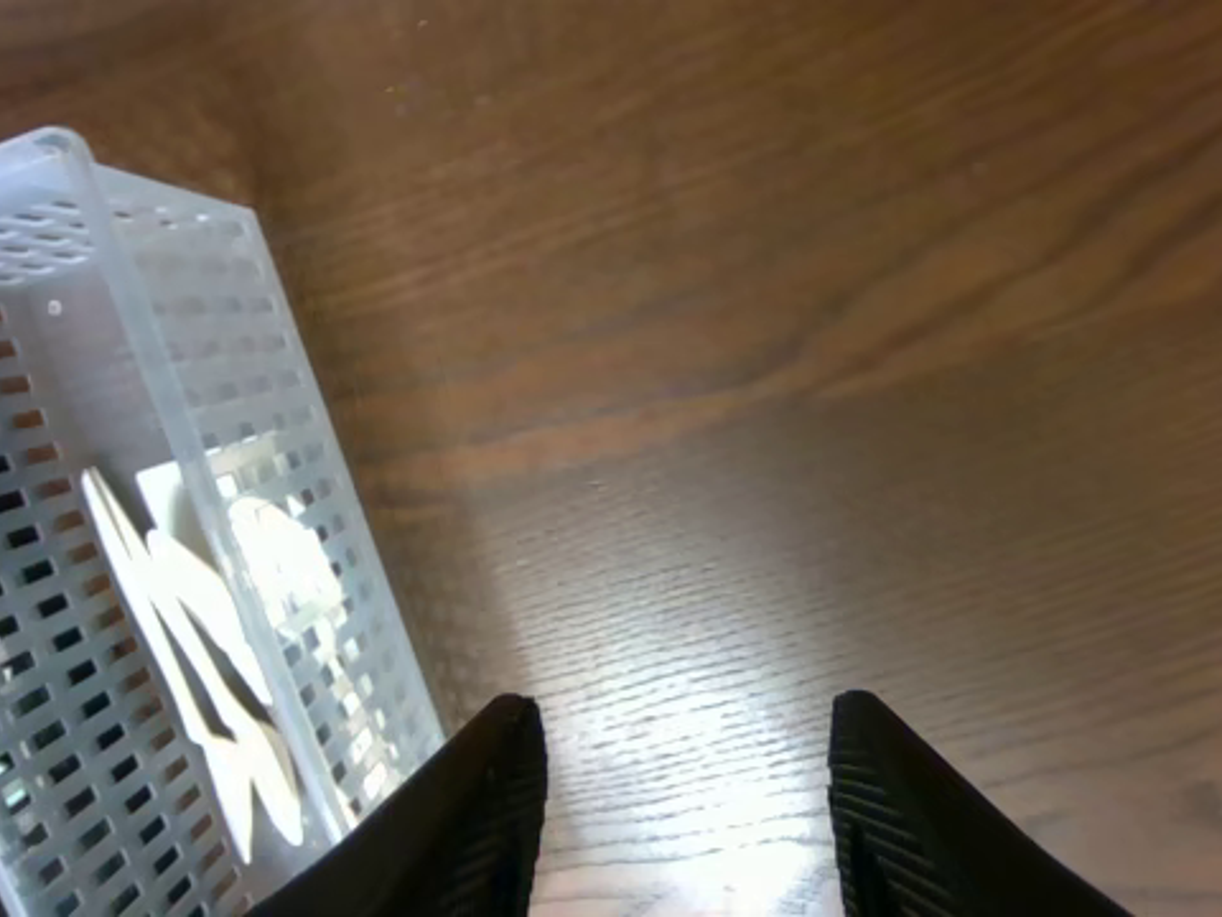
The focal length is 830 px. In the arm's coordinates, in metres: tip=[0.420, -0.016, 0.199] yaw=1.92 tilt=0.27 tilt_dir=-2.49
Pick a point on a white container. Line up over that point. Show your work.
White container: pixel (82, 345)
Where the gripper would land: (722, 454)
Error right in the image ~ -0.245 m
Error up in the image ~ 0.038 m
Image right, in the arm's axes = (cos(yaw), sin(yaw)) = (cos(1.92), sin(1.92)) = (-0.342, 0.940)
Image up, in the arm's axes = (-sin(yaw), cos(yaw)) = (-0.940, -0.342)
Move = error right * image right + error up * image up = -0.245 * (-0.342, 0.940) + 0.038 * (-0.940, -0.342) = (0.048, -0.243) m
New position = tip + move = (0.420, -0.016) + (0.048, -0.243) = (0.468, -0.259) m
Distance to move = sqrt(0.048**2 + (-0.243)**2) = 0.248 m
Lined up already (within 0.02 m)? 0.248 >= 0.02, so no
